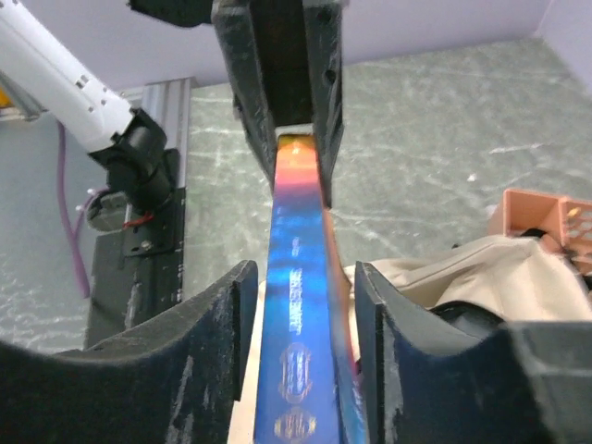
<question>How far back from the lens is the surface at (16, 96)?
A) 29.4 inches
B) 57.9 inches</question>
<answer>A)</answer>
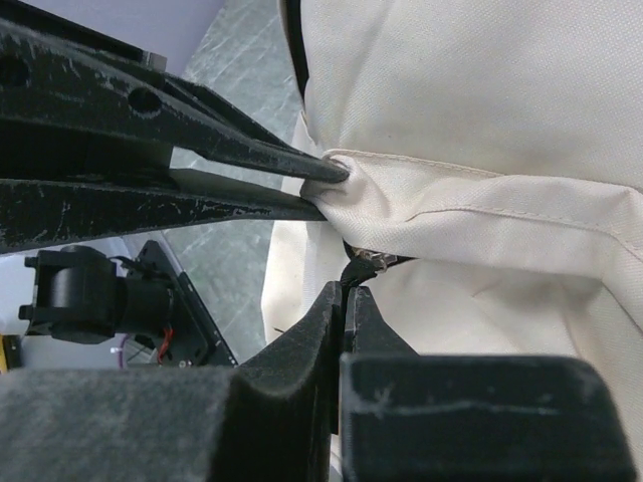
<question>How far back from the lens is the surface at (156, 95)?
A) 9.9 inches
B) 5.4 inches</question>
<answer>B)</answer>
